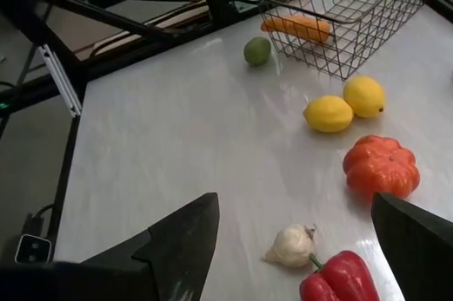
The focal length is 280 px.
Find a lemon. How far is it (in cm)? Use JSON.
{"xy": [329, 113], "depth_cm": 38.7}
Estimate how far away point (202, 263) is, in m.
0.089
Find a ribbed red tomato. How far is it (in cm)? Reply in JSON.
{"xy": [381, 170], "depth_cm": 29.6}
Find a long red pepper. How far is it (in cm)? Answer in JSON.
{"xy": [338, 291], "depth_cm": 25.1}
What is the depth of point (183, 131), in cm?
49.9
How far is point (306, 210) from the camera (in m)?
0.361
